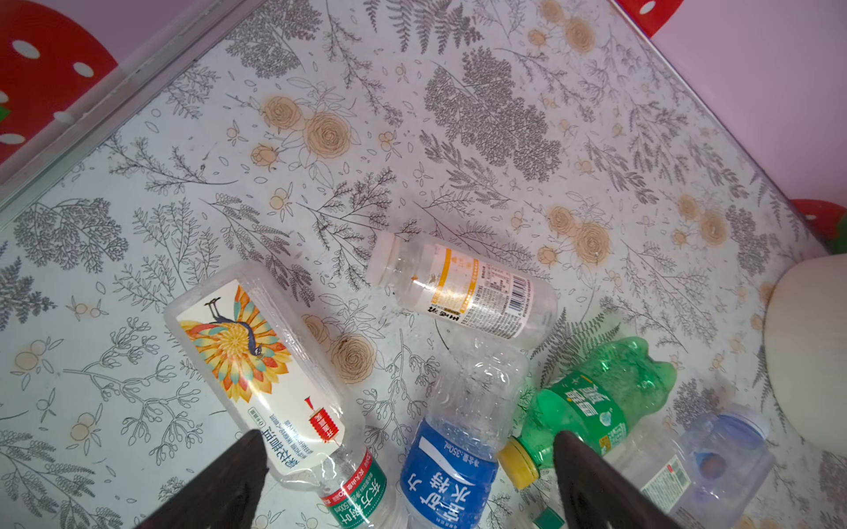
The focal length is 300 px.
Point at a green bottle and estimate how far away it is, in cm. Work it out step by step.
Position in the image: (619, 386)
Edges: (507, 474), (652, 359)
Span in pixels = √((652 − 507)² + (474 − 359)²) = 185 px
True span ≈ 15.0 cm
Distance = focal length × true span ÷ span in pixels = 300 × 15.0 ÷ 185 = 24.3 cm
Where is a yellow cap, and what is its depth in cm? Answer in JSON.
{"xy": [516, 461], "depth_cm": 22.8}
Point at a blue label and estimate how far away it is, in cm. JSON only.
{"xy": [445, 478], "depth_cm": 19.7}
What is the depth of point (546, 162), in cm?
30.8
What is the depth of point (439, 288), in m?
0.213
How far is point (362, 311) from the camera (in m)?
0.255
